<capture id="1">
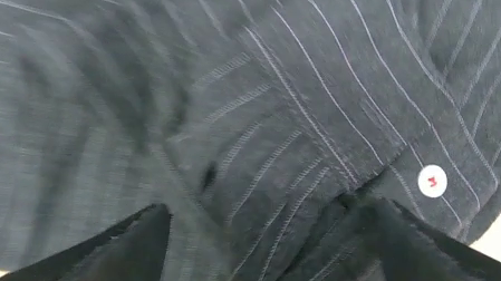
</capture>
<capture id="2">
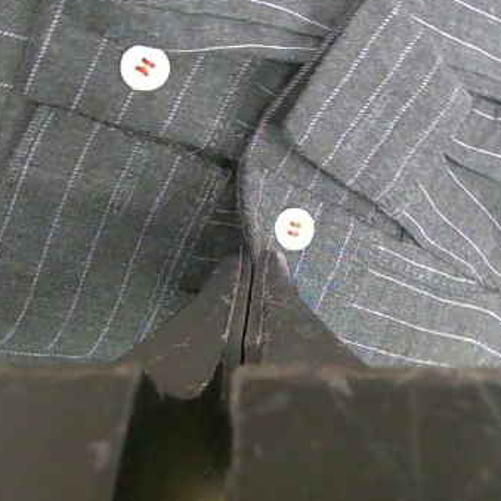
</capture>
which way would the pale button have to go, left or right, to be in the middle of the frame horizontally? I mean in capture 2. right
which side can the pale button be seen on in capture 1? right
